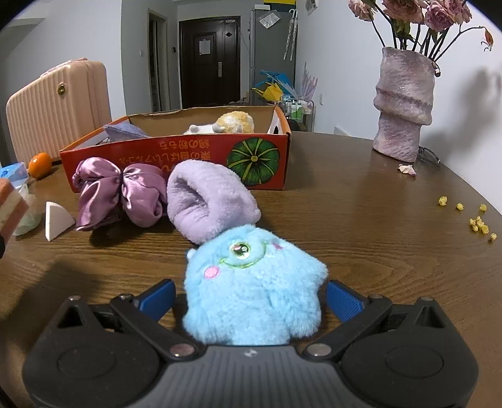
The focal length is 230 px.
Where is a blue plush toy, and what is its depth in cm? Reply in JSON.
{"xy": [251, 287], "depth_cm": 12.5}
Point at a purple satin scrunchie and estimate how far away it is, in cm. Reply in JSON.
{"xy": [110, 191], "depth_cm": 18.4}
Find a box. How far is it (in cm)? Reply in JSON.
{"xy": [259, 156], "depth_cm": 25.1}
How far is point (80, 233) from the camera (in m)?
0.209
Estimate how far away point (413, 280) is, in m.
0.166
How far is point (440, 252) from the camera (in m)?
0.191
